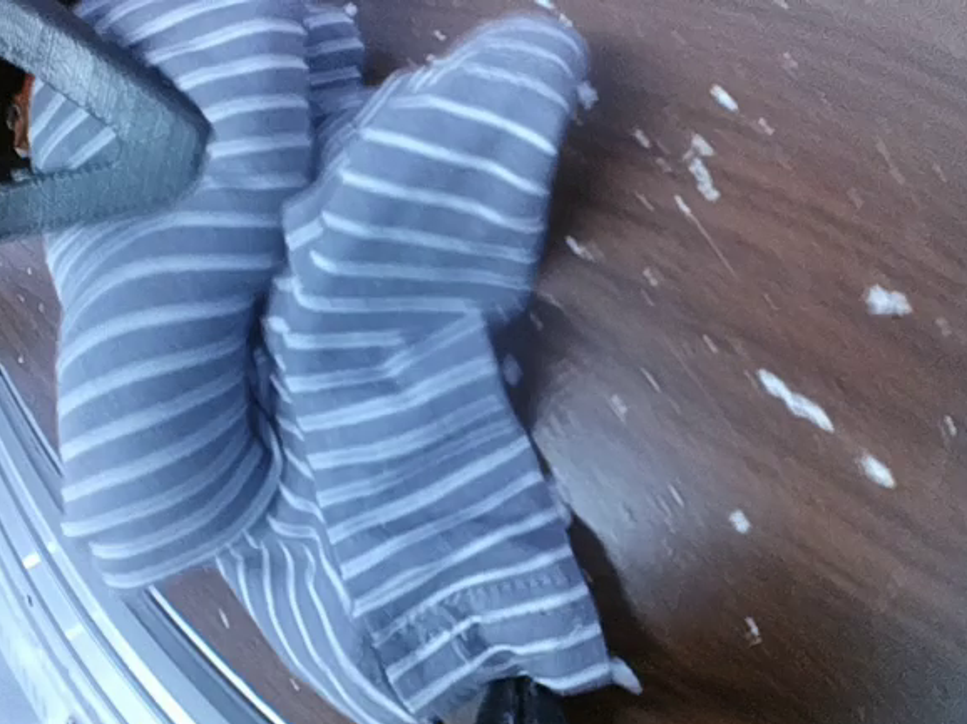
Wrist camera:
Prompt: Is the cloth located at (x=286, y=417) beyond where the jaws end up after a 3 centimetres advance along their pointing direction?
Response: nope

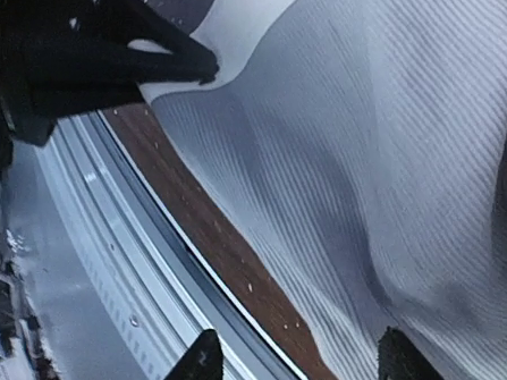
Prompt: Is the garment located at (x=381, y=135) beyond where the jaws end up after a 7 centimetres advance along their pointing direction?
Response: nope

